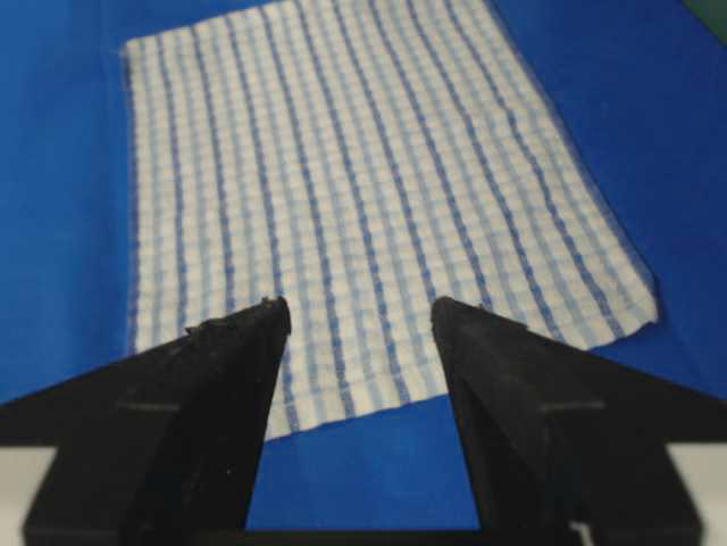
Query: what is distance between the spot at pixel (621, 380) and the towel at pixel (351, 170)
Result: about 370 mm
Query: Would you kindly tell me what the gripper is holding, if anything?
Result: Nothing; its jaws are open
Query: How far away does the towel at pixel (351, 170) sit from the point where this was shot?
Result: about 456 mm
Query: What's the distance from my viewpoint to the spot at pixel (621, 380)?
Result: about 98 mm
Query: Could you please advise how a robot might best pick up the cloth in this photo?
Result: Pinch it by an edge or corner
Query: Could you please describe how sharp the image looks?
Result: Slightly soft and low resolution
